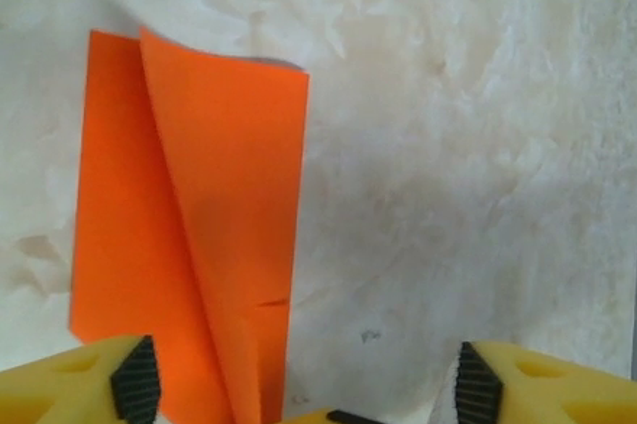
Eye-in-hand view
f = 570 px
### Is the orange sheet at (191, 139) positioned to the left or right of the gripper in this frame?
left

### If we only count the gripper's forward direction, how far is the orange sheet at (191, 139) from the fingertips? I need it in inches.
approx. 5.0 inches

